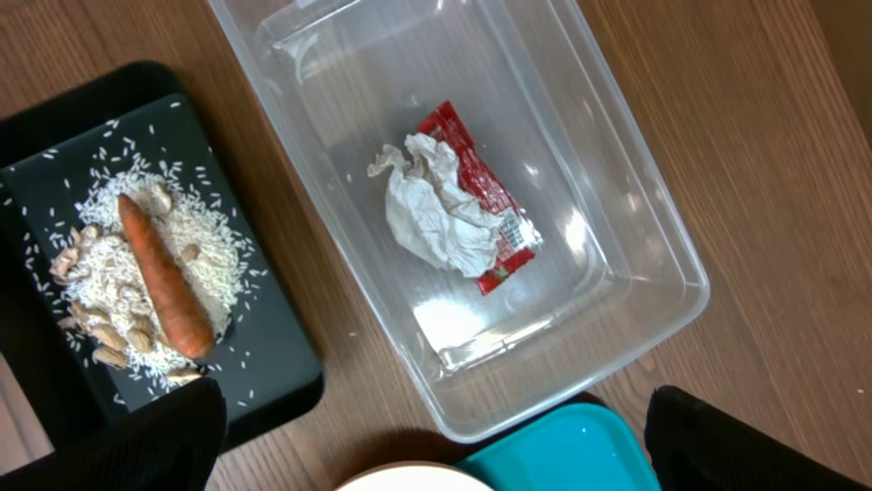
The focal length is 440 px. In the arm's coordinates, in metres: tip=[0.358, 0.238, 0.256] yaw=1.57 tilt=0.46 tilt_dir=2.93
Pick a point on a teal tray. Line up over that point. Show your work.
Teal tray: at (574, 452)
Where the gripper would land: (403, 286)
Gap right in the image ≈ 0.144 m
Gap up in the image ≈ -0.140 m
Image right, in the arm's axes = (cos(yaw), sin(yaw)) = (cos(1.57), sin(1.57)) = (0.001, 1.000)
Image up, in the arm's axes = (-sin(yaw), cos(yaw)) = (-1.000, 0.001)
Move = gap right × image right + gap up × image up = 0.144 × (0.001, 1.000) + (-0.140) × (-1.000, 0.001) = (0.140, 0.144) m
New position = tip + move = (0.358, 0.238) + (0.140, 0.144) = (0.498, 0.382) m
Distance to move = √(0.140² + 0.144²) = 0.201 m
Lined up before moving (within 0.02 m)? 0.201 ≥ 0.02, so no
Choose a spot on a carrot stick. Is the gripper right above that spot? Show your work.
Carrot stick: at (183, 318)
Where the gripper would land: (403, 286)
Gap right in the image ≈ -0.158 m
Gap up in the image ≈ -0.021 m
Image right, in the arm's axes = (cos(yaw), sin(yaw)) = (cos(1.57), sin(1.57)) = (0.001, 1.000)
Image up, in the arm's axes = (-sin(yaw), cos(yaw)) = (-1.000, 0.001)
Move = gap right × image right + gap up × image up = -0.158 × (0.001, 1.000) + (-0.021) × (-1.000, 0.001) = (0.021, -0.158) m
New position = tip + move = (0.358, 0.238) + (0.021, -0.158) = (0.379, 0.080) m
Distance to move = √(0.021² + (-0.158)²) = 0.159 m
Lined up (within 0.02 m)? 0.159 ≥ 0.02, so no
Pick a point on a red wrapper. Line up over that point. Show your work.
Red wrapper: at (443, 127)
Where the gripper would land: (403, 286)
Gap right in the image ≈ 0.025 m
Gap up in the image ≈ 0.114 m
Image right, in the arm's axes = (cos(yaw), sin(yaw)) = (cos(1.57), sin(1.57)) = (0.001, 1.000)
Image up, in the arm's axes = (-sin(yaw), cos(yaw)) = (-1.000, 0.001)
Move = gap right × image right + gap up × image up = 0.025 × (0.001, 1.000) + 0.114 × (-1.000, 0.001) = (-0.114, 0.025) m
New position = tip + move = (0.358, 0.238) + (-0.114, 0.025) = (0.244, 0.263) m
Distance to move = √((-0.114)² + 0.025²) = 0.117 m
Lined up before moving (within 0.02 m)? 0.117 ≥ 0.02, so no
